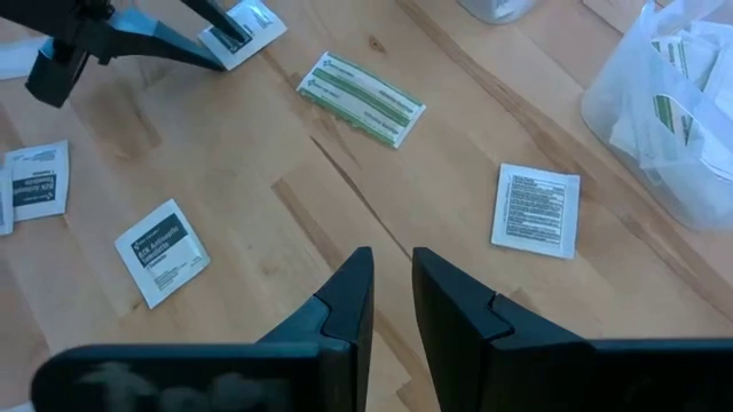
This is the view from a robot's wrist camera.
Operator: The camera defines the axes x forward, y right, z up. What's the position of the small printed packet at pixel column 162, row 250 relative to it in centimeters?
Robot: (25.0, -13.7, -3.1)
